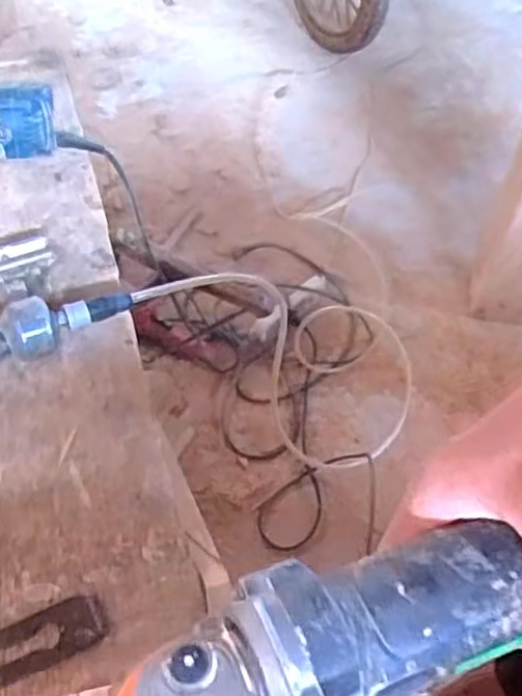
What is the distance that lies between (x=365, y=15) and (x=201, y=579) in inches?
73.56

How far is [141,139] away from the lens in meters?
1.919

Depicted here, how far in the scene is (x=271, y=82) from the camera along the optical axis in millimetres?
2141

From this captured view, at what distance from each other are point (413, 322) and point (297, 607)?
1475 mm

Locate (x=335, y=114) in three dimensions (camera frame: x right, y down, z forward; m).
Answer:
(0.201, -0.638, 2.053)

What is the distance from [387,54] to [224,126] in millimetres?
560

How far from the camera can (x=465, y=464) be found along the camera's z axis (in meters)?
0.329

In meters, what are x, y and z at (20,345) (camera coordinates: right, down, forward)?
(-0.213, -0.002, 0.641)

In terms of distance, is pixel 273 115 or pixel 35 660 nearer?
pixel 35 660

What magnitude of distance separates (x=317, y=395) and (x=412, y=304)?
377 mm

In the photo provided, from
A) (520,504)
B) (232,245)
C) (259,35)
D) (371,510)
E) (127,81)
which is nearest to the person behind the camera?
(520,504)

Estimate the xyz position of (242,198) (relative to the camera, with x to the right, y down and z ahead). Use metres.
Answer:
(-0.048, -0.372, 1.850)

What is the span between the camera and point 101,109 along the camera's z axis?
1953 millimetres

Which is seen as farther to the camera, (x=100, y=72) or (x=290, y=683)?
(x=100, y=72)

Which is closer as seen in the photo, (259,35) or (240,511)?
(240,511)

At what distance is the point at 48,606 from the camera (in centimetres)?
53.3

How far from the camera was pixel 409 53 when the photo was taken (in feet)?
7.363

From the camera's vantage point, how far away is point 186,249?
5.685 feet

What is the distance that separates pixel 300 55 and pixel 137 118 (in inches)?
22.72

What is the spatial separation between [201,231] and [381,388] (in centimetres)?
57.2

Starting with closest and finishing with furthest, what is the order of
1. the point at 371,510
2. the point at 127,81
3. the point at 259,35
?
the point at 371,510 < the point at 127,81 < the point at 259,35

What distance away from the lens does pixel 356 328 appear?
165.7cm

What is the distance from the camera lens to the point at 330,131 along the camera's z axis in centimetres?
203.4
